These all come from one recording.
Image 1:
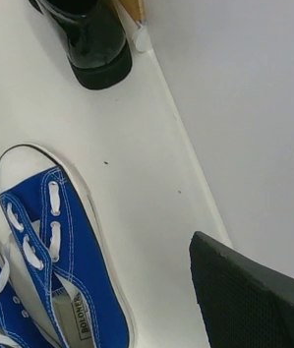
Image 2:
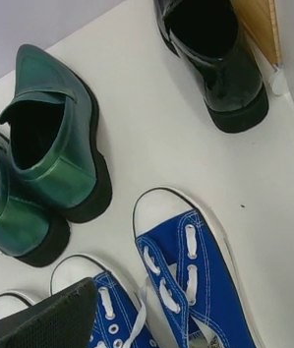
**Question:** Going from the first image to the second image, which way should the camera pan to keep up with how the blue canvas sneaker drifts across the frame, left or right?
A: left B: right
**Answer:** B

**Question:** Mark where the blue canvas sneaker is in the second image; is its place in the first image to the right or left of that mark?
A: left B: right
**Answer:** A

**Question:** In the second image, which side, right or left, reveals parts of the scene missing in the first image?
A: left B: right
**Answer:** A

